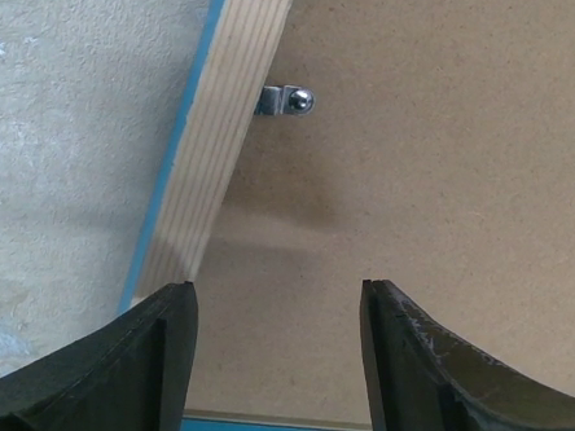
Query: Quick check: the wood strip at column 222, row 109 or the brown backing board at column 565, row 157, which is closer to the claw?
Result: the wood strip
